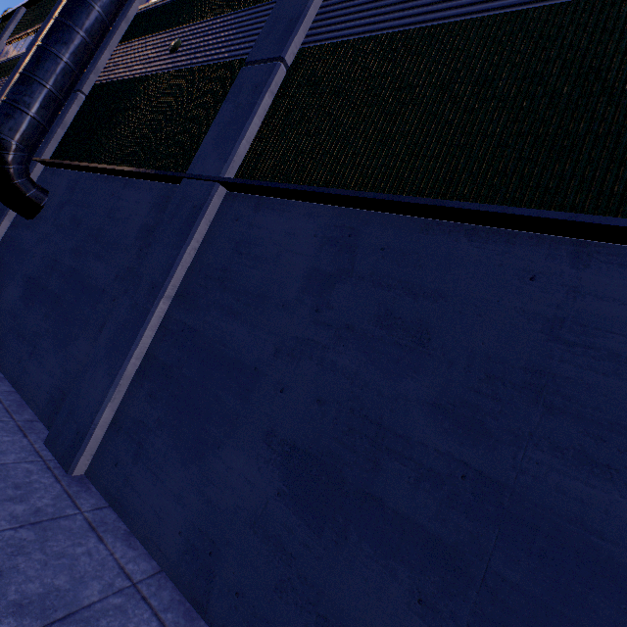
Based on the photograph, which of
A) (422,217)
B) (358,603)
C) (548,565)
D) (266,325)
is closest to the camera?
(548,565)

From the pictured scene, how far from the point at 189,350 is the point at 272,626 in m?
3.22

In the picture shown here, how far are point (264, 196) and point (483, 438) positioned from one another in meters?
4.25

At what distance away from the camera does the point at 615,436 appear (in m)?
2.38

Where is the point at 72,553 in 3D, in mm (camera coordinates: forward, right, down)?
(3377, -2591, 2580)

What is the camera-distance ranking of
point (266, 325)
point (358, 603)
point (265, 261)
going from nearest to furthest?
point (358, 603)
point (266, 325)
point (265, 261)

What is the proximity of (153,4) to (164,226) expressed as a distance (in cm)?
936

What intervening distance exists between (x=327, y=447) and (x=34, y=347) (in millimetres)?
6650

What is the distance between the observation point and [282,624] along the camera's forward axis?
9.66 ft

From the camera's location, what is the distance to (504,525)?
249 cm

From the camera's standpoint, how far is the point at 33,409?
18.8 ft

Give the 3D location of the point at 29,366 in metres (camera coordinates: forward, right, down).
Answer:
(6.24, -5.64, 1.06)

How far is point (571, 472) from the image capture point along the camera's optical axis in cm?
242

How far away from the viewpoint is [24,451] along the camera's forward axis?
15.1ft

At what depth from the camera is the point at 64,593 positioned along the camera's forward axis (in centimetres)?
295

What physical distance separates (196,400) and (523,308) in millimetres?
3932

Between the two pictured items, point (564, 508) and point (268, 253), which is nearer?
point (564, 508)

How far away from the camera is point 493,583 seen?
2416 mm

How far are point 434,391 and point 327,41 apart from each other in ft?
19.6

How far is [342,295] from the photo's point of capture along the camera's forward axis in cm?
374

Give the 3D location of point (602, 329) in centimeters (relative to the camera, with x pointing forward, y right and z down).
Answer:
(261, 240, 13)

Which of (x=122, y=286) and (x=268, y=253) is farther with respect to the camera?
(x=122, y=286)

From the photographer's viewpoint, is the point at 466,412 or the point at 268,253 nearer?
the point at 466,412
